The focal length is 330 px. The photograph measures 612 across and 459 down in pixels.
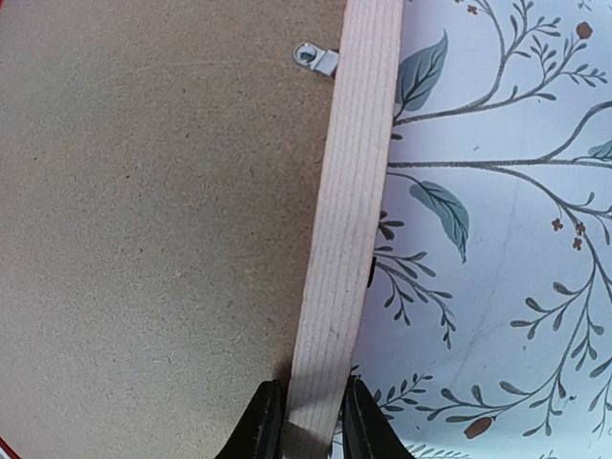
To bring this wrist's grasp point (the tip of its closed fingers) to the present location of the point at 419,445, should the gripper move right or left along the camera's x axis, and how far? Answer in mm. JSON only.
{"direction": "right", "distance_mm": 39}

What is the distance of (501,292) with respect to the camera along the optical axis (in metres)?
0.09

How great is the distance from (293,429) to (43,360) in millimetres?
145

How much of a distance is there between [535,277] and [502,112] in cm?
5.4

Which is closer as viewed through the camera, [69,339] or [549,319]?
[549,319]

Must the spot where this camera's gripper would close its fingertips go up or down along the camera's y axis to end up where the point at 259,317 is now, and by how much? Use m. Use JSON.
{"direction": "up", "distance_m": 0.023}

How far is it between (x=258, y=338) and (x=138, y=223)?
0.06 meters

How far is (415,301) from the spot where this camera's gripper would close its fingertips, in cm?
4.3

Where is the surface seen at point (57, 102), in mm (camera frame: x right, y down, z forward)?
(-121, -60, 117)

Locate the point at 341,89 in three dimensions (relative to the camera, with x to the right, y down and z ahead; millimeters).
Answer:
(10, -40, 88)

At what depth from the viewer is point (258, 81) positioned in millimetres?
100

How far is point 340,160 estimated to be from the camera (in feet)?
0.29

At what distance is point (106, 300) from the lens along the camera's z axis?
114 mm

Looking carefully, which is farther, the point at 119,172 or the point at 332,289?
the point at 119,172

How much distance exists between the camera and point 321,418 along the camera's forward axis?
0.09 meters

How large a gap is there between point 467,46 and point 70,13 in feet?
0.63

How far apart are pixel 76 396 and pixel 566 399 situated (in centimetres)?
22.0

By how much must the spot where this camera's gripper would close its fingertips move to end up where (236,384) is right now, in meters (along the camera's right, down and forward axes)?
(-0.027, 0.003, 0.012)

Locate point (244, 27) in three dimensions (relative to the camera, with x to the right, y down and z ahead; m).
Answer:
(-0.023, -0.072, 0.100)

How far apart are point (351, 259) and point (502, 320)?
54 millimetres

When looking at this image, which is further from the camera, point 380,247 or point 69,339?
point 69,339

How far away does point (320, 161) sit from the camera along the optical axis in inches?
3.87

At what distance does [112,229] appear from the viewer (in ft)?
0.36

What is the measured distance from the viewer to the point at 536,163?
0.08 metres

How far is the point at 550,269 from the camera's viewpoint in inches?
3.32
